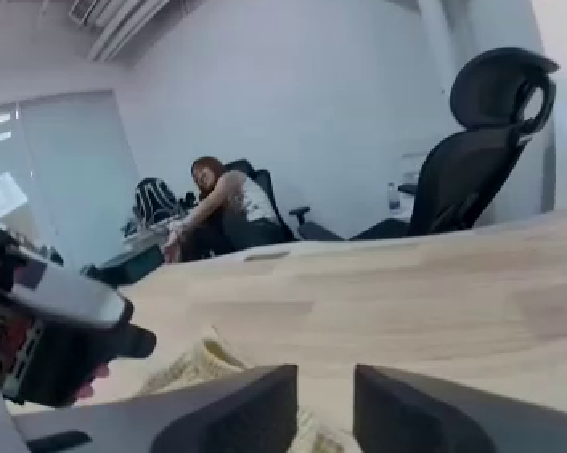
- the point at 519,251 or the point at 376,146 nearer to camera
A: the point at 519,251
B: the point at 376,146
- A
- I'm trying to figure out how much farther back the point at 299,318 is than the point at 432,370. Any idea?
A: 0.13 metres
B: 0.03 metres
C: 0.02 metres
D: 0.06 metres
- A
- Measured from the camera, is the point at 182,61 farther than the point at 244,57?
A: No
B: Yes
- B
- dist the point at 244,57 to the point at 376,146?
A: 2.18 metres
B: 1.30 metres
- B
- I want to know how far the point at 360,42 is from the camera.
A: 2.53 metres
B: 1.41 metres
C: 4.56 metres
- B
